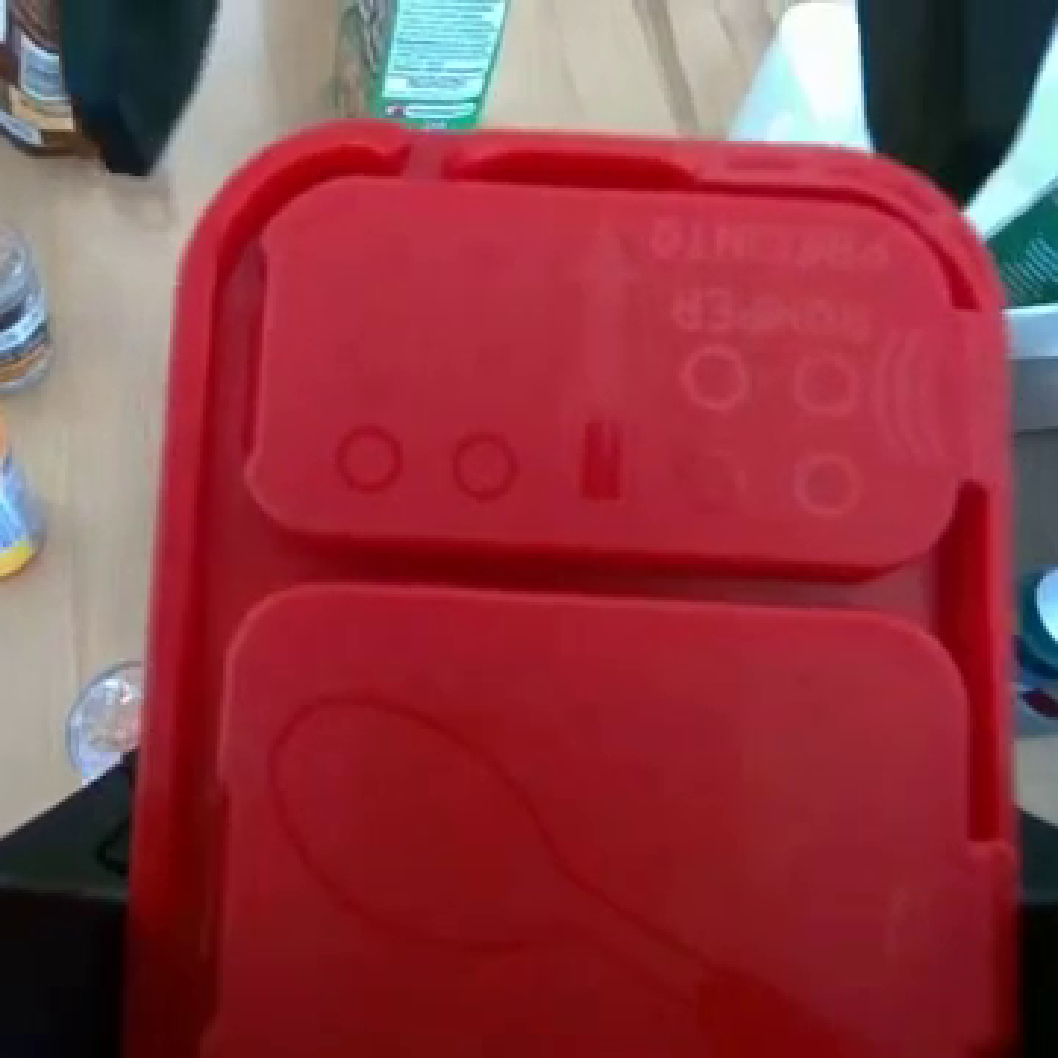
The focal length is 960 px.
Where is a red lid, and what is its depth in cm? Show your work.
Position in the image: (577, 803)
Edge pixels: (157, 590), (1006, 590)
Size in the image = 1006 - 157 = 849 px
Actual size: about 4.6 cm
Distance from the camera = focal length * actual size / size in the image = 960 * 4.6 / 849 = 5.2 cm
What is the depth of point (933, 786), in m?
0.049
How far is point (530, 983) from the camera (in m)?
0.048
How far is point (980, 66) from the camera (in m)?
0.066
